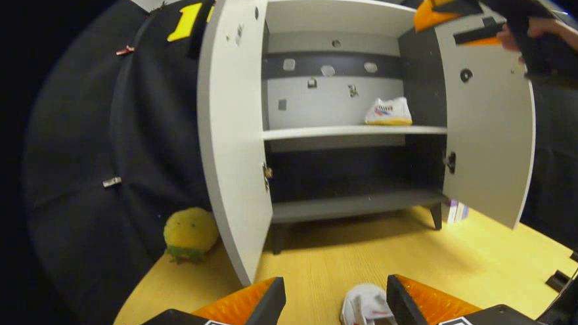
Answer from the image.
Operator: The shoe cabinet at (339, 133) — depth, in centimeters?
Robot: 42.3 centimeters.
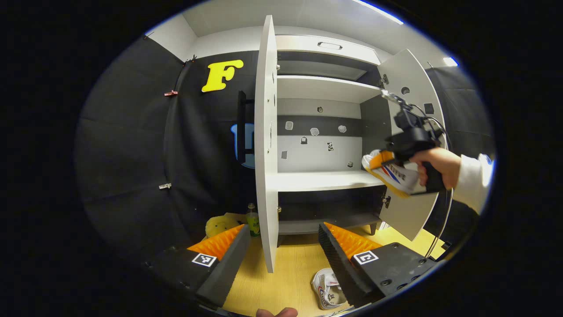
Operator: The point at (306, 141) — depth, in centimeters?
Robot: 71.3 centimeters.
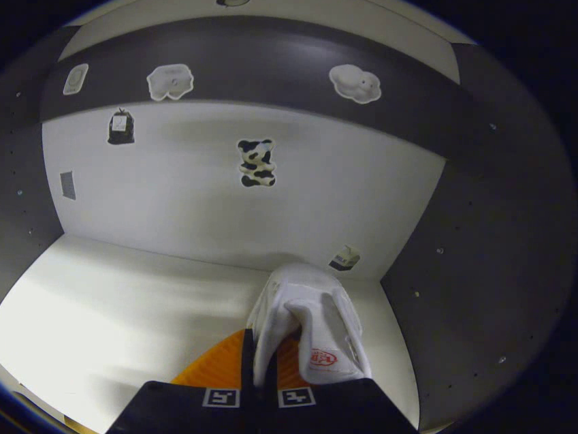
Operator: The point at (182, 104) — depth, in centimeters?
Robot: 15.8 centimeters.
